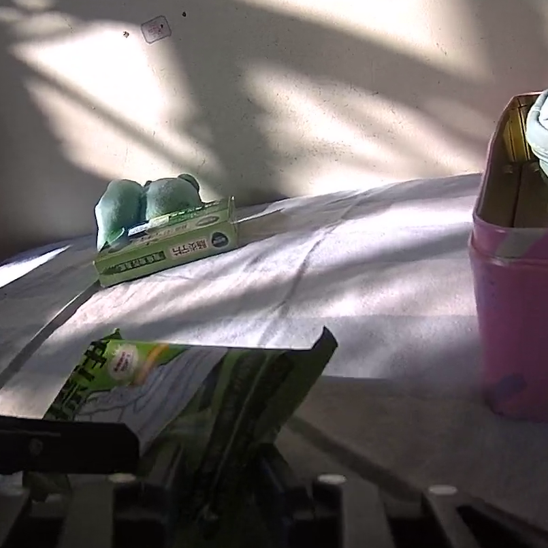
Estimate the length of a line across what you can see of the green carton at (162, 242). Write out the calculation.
True size ~ 12.8 cm
Edges: (94, 263), (235, 221)
Size in the image = sqrt((235 - 94)**2 + (263 - 221)**2) = 147 px
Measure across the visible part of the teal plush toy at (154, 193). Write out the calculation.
True size ~ 11.0 cm
Edges: (96, 220), (192, 176)
Size in the image = sqrt((192 - 96)**2 + (220 - 176)**2) = 106 px
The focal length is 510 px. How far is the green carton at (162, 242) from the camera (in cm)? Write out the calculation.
Distance from the camera = focal length * true size / size in the image = 510 * 12.8 / 147 = 44.4 cm
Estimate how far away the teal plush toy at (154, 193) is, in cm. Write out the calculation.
Distance from the camera = focal length * true size / size in the image = 510 * 11.0 / 106 = 52.9 cm
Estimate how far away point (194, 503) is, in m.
0.127
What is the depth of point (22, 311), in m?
0.487
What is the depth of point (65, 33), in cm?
49.9
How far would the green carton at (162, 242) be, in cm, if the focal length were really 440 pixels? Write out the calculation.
Distance from the camera = focal length * true size / size in the image = 440 * 12.8 / 147 = 38.3 cm
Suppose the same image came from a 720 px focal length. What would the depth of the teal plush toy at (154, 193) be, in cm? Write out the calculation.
Distance from the camera = focal length * true size / size in the image = 720 * 11.0 / 106 = 74.7 cm
